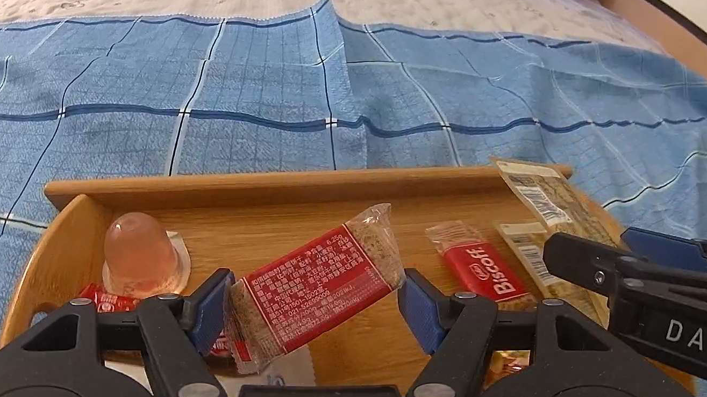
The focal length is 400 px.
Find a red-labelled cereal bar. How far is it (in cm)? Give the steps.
Location: (316, 288)
Opposite edges: (226, 337), (396, 243)
Size in the image = √((396 - 226)² + (337 - 243)²) = 194 px
True size ≈ 7.2 cm
Depth = focal length · true size / size in the image = 400 · 7.2 / 194 = 14.8 cm
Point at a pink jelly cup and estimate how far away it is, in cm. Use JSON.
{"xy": [139, 255], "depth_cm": 16.8}
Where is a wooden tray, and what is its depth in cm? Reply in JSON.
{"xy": [268, 183], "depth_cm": 22.5}
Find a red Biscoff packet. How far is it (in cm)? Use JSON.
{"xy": [483, 272], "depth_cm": 20.0}
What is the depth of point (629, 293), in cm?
8.7
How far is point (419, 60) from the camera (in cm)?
40.8
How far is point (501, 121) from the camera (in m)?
0.336
